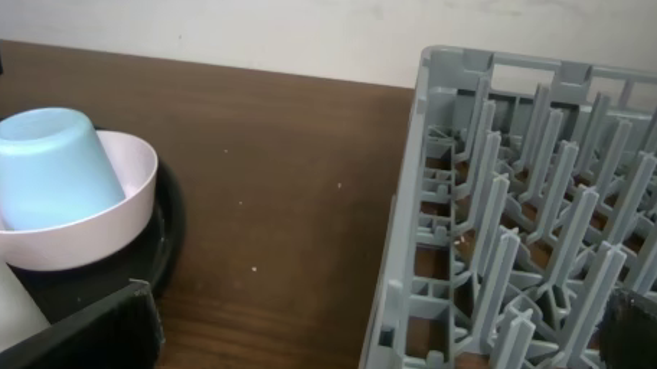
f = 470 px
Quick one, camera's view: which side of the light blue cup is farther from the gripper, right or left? Left.
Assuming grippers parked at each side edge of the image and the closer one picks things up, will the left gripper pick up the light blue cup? Yes.
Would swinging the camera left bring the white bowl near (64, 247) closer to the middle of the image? Yes.
